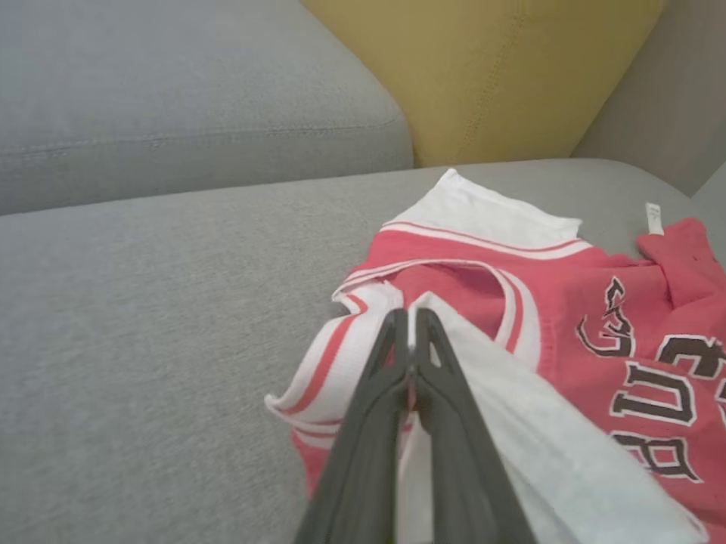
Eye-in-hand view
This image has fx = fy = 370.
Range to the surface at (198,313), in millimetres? 198 mm
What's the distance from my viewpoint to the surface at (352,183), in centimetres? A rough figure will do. 32 cm
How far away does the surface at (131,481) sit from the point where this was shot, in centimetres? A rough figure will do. 14 cm
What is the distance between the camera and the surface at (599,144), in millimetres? 621 mm
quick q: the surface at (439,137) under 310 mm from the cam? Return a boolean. False
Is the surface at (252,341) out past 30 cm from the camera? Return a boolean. False
